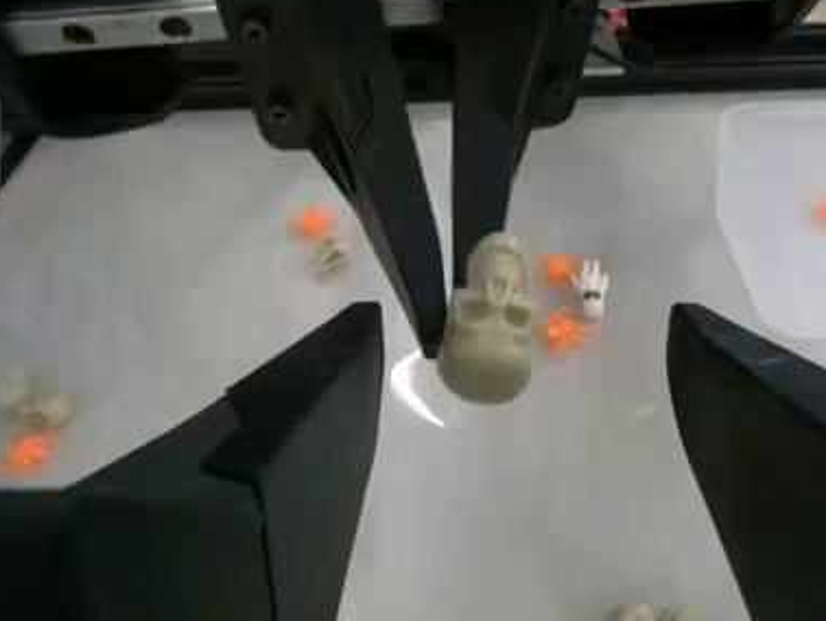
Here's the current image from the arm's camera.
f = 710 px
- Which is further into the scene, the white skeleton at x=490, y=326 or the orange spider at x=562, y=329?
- the orange spider
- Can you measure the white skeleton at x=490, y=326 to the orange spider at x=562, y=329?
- ~10.8 inches
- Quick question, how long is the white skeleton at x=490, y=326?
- ~1.1 inches
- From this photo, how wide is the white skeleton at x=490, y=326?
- ~0.5 inches
